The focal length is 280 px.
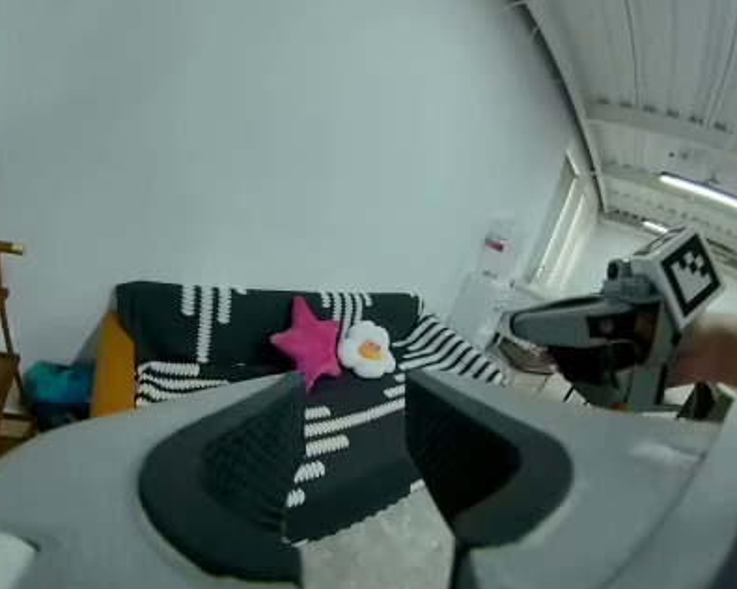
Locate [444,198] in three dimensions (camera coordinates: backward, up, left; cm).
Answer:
(-156.4, 55.8, -45.9)

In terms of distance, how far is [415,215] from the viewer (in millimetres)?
1471

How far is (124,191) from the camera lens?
25.42 inches

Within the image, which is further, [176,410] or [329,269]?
[329,269]

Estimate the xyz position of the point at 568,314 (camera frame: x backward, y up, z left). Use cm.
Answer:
(-22.8, -2.4, -17.8)

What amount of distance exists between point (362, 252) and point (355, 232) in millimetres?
128

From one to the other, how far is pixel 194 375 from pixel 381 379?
31.30 inches

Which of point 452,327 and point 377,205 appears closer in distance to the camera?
point 377,205

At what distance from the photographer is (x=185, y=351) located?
0.919 m

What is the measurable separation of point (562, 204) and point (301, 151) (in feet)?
13.050

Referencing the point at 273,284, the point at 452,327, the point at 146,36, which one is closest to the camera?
the point at 146,36

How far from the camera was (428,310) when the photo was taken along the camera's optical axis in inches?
79.69

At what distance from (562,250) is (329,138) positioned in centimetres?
486.3

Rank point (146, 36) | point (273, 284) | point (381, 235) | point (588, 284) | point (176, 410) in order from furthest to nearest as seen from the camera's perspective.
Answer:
point (588, 284)
point (381, 235)
point (273, 284)
point (146, 36)
point (176, 410)

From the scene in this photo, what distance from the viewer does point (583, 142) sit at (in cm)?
280.4

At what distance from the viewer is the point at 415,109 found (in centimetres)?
113.4

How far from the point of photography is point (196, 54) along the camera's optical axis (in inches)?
22.02

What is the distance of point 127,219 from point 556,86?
3.223 meters

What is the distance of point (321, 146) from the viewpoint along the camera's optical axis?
97.2cm

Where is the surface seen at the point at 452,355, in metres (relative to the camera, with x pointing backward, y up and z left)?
(-1.636, -0.362, -0.486)

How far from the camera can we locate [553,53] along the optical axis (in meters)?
1.434

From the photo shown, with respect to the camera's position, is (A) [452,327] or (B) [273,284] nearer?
(B) [273,284]

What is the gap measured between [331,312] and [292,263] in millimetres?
310
